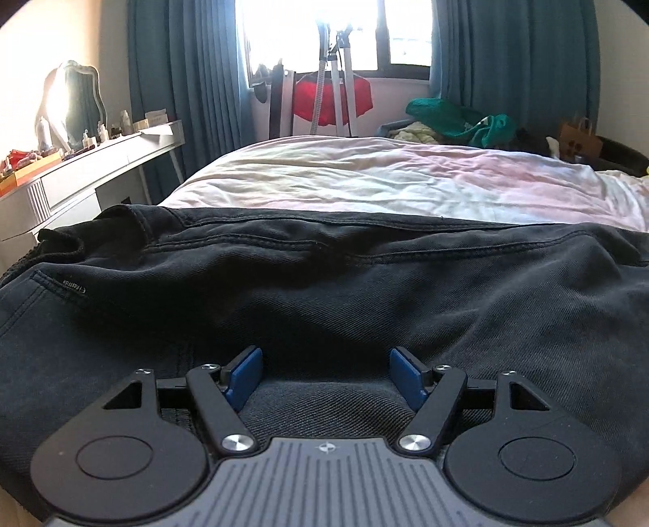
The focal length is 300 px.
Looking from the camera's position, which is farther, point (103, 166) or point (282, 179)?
point (103, 166)

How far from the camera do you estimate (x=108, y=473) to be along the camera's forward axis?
0.132 feet

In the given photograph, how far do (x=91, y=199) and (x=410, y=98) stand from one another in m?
1.80

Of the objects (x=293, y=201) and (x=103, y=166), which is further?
(x=103, y=166)

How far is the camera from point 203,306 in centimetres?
19.2

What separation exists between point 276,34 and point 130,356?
2.18 meters

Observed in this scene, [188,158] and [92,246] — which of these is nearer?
[92,246]

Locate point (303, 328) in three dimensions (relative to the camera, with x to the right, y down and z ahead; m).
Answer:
(-0.014, 0.028, 0.177)

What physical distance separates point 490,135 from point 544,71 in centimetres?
88.0

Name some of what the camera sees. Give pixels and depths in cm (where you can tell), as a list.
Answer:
- pale tie-dye sheet [365,183]
- paper bag [576,142]
- mirror [77,106]
- white dresser [81,174]: 86.8 cm

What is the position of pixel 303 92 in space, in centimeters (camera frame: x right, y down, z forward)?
(-11.5, -91.3, 127.4)

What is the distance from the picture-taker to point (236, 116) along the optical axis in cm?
165.1

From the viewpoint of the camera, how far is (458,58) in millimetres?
1336

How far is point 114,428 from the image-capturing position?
0.06m

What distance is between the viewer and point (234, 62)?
1464mm

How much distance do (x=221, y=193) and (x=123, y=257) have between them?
0.992ft

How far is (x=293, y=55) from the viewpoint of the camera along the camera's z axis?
1.59 m

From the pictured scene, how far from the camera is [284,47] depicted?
157.1cm
